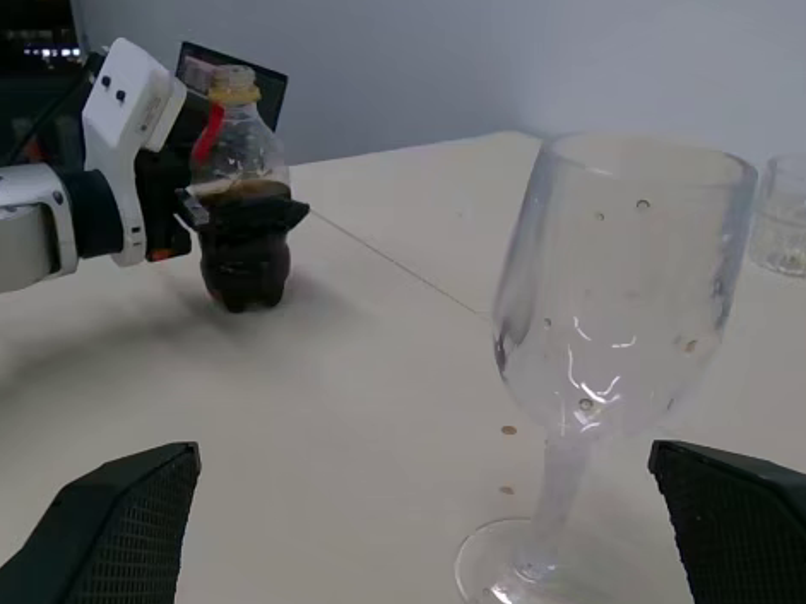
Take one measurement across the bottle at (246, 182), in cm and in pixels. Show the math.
Physical size ≈ 15.4 cm
Edges: (229, 65), (264, 305)
Size in the image = √((264 − 229)² + (305 − 65)²) = 243 px
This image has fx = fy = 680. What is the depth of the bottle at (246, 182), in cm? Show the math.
Depth = focal length × physical size / size in the image = 680 × 15.4 / 243 = 43.1 cm
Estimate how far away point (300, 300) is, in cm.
48.6
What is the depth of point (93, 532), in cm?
6.8
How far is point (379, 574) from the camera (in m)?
0.290
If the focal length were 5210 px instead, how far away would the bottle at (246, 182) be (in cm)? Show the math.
Depth = focal length × physical size / size in the image = 5210 × 15.4 / 243 = 330.2 cm
